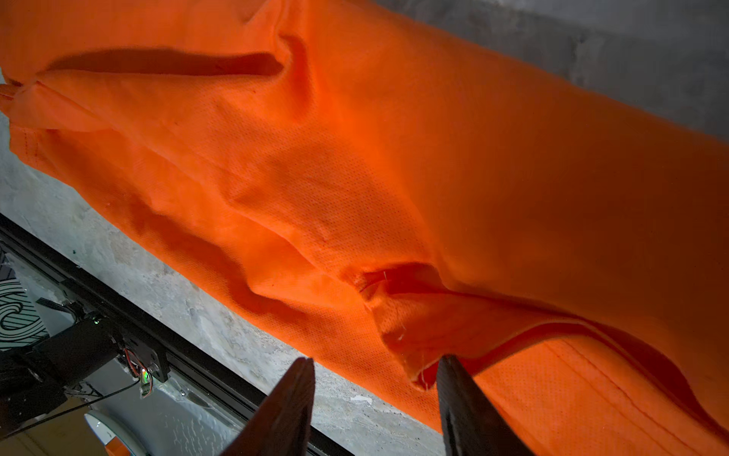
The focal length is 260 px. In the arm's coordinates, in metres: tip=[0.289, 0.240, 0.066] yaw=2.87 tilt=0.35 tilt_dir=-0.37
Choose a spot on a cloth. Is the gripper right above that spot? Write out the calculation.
Cloth: at (411, 201)
Spot straight below the gripper: (391, 319)
Gap right in the picture: about 0.002 m
Gap up in the picture: about 0.048 m
Picture right, in the arm's axes = (cos(yaw), sin(yaw)) = (cos(2.87), sin(2.87)) = (-0.963, 0.268)
Picture up, in the arm's axes = (-sin(yaw), cos(yaw)) = (-0.268, -0.963)
Move = gap right * picture right + gap up * picture up = 0.002 * (-0.963, 0.268) + 0.048 * (-0.268, -0.963) = (-0.015, -0.046) m
Goal = tip + move = (0.289, 0.240) + (-0.015, -0.046) = (0.274, 0.194) m
Length of the move = sqrt((-0.015)^2 + (-0.046)^2) = 0.048 m
Lined up (within 0.02 m)? 0.048 >= 0.02, so no
